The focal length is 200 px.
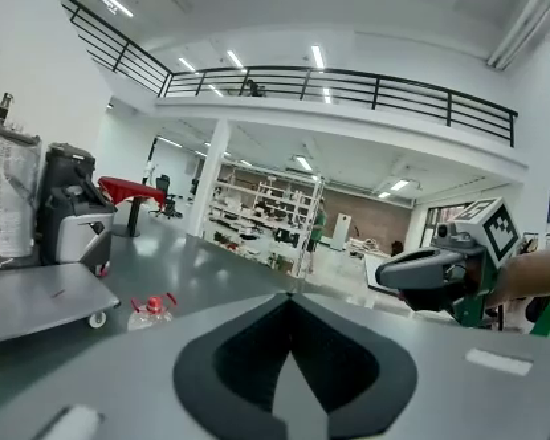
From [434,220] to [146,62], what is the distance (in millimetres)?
9602

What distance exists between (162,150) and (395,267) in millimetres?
7685

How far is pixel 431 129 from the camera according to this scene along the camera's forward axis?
7.517ft

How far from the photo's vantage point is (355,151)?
392.7 centimetres

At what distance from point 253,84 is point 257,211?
260.6 centimetres

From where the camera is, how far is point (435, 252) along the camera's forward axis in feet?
0.701

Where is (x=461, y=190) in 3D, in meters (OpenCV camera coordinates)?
(4.558, -0.631, 3.705)

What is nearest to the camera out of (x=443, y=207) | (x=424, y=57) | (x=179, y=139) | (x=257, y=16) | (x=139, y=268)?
(x=139, y=268)

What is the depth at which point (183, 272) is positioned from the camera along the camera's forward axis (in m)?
2.314

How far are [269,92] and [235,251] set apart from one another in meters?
3.186

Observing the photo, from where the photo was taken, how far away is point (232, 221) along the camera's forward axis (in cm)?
390.5

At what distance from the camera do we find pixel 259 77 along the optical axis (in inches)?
139.04

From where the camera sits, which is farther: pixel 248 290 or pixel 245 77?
pixel 245 77

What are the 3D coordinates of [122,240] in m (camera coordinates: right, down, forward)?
(-2.164, 0.330, 2.511)

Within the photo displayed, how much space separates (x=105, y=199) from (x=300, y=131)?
9.940 feet

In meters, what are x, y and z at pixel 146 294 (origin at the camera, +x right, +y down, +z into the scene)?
(-1.156, 0.690, 1.622)

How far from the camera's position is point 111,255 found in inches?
79.42

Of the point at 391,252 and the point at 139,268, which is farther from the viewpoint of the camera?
the point at 391,252

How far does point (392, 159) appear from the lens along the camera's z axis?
3.683 meters

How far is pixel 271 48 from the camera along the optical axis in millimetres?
4580

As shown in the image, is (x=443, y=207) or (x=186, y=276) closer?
(x=186, y=276)

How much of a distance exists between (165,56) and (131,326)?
8194mm

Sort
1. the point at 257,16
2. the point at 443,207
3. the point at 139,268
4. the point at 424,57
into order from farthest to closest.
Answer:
the point at 443,207 → the point at 257,16 → the point at 424,57 → the point at 139,268
